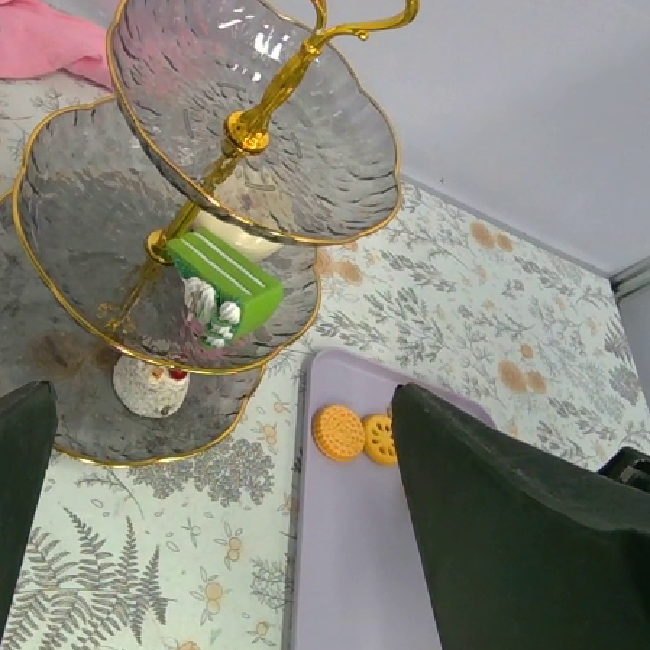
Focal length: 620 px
If a line-scan sensor read this frame column by column starting from the left edge, which would it capture first, the green cake or the bottom tier?
[A] the bottom tier
[B] the green cake
Answer:
[A]
As the camera sees it, on which side, left or right, is the green cake free to be touched without a sideways swipe also catching the bottom tier?
[A] left
[B] right
Answer:
[B]
